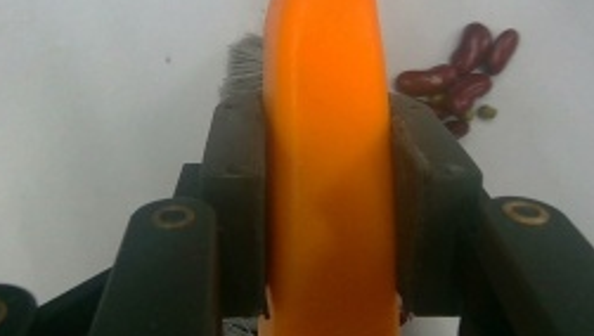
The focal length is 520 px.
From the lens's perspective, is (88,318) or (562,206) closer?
(88,318)

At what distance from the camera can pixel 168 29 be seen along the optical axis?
164 mm

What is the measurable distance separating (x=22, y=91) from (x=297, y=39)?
127mm

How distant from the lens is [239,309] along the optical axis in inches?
3.13

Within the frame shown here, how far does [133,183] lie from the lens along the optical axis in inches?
6.19

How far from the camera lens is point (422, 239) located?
0.08 m

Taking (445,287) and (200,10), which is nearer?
(445,287)

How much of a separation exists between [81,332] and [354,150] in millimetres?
48

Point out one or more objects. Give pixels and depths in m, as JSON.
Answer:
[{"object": "orange brush handle", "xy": [330, 96], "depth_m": 0.080}]

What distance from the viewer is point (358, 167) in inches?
3.39

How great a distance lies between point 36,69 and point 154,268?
13.3cm

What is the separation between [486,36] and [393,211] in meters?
0.09

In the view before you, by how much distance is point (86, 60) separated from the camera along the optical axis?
16.5 cm

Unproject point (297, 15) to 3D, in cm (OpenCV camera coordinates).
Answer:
(0.0, -2.3, 7.8)

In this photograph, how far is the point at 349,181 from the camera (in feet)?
0.28

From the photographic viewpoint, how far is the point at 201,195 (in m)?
0.08

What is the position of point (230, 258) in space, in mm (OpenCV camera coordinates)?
(-10, 14, 78)

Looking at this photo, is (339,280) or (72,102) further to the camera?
(72,102)
